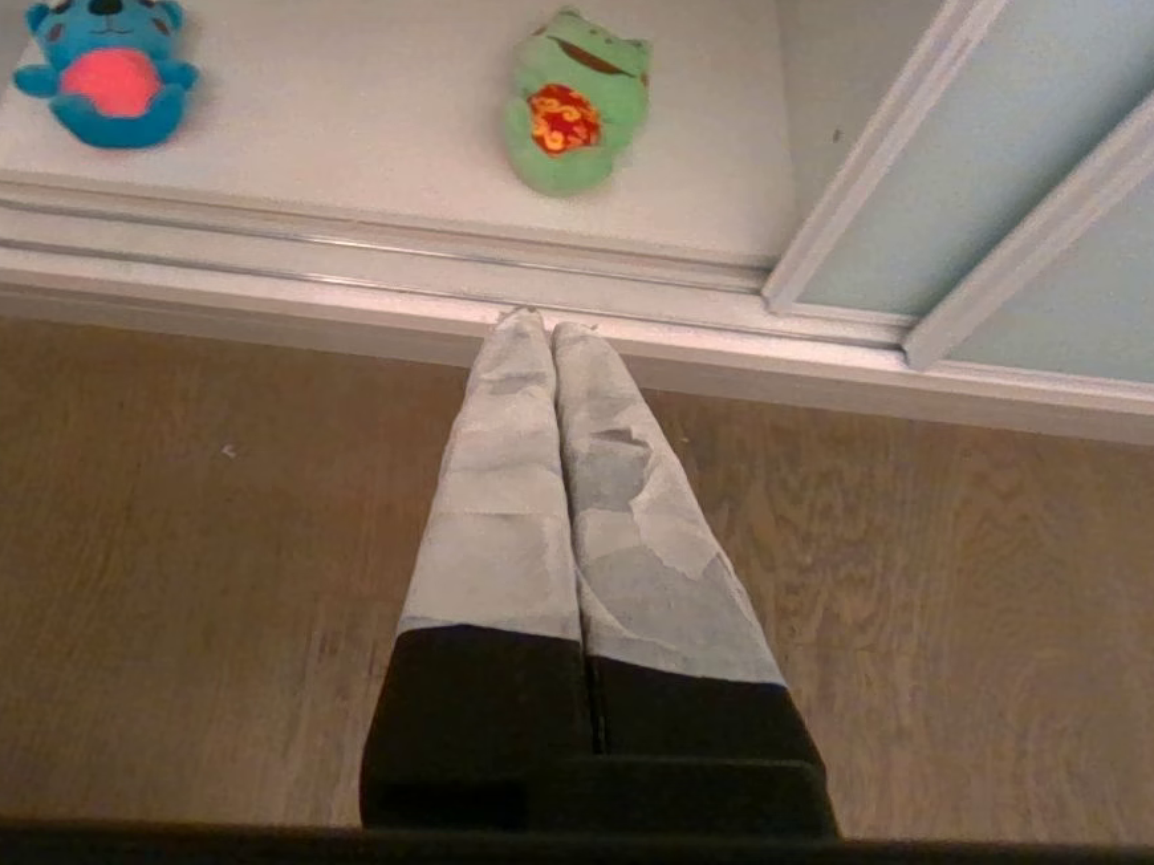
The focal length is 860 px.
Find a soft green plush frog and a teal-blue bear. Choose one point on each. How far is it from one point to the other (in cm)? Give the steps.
Soft green plush frog: at (584, 70), depth ≈ 77.9 cm
Teal-blue bear: at (112, 80), depth ≈ 75.3 cm
Difference in the image plane ≈ 42.1 cm
Depth difference = 77.9 - 75.3 = 2.6 cm
Distance = √(difference in the image plane² + depth difference²) = √(42.1² + 2.6²) = 42.2 cm
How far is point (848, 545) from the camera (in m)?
0.764
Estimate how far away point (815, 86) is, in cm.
79.5
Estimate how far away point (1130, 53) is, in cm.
50.6
